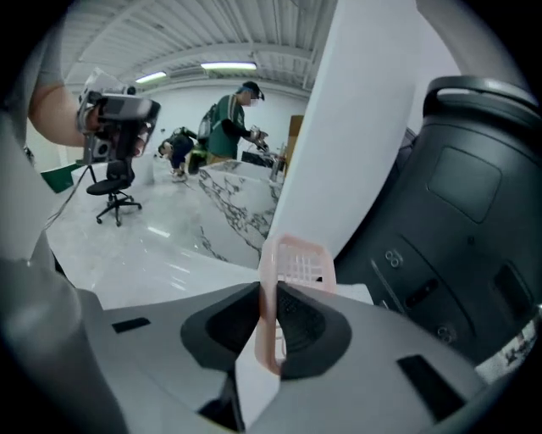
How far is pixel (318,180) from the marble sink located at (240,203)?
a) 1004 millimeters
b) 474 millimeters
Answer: b) 474 millimeters
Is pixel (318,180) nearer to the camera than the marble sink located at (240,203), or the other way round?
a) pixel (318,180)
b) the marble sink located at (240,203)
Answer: a) pixel (318,180)
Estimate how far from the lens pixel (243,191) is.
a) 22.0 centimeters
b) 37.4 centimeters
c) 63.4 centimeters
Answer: c) 63.4 centimeters
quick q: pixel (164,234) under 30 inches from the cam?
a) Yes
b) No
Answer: b) No
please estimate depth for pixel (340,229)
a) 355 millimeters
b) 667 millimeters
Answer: a) 355 millimeters
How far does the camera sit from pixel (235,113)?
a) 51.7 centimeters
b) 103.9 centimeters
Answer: b) 103.9 centimeters
